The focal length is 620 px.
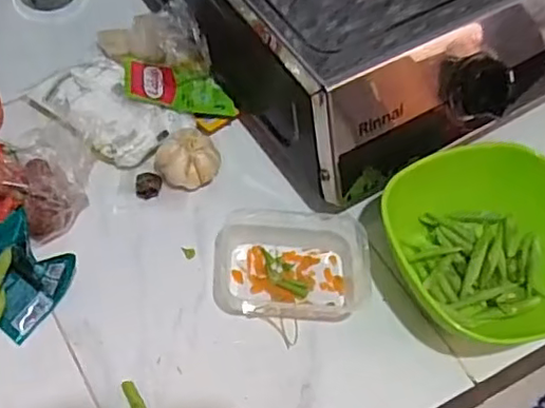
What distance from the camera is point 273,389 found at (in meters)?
0.432

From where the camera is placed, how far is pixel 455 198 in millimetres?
537

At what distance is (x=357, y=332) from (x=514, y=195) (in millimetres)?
166

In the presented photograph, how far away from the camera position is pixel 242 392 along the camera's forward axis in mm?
428

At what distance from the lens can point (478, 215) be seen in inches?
20.75

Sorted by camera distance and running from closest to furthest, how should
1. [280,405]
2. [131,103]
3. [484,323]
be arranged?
[280,405] < [484,323] < [131,103]

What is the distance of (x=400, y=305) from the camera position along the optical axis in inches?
18.97

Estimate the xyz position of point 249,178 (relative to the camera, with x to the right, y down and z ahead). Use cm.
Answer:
(-2.0, -2.0, 52.5)

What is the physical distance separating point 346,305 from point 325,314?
0.020 metres

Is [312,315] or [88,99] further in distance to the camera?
[88,99]

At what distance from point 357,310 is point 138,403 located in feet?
0.578

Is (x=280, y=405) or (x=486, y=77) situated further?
(x=486, y=77)

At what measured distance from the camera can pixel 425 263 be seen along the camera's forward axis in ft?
1.610

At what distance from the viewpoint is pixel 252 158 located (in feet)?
1.760

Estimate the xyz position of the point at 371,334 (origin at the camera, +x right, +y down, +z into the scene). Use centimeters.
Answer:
(7.1, 9.7, 45.9)

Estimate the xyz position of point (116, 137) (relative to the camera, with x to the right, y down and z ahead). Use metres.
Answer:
(-0.128, -0.054, 0.503)

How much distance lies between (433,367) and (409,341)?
0.025 m

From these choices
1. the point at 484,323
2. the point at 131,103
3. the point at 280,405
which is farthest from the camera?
the point at 131,103

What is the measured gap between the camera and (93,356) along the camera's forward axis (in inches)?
16.51

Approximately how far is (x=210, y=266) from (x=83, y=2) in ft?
1.023

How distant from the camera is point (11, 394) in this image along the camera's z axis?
0.397 meters

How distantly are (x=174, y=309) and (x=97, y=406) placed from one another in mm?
92
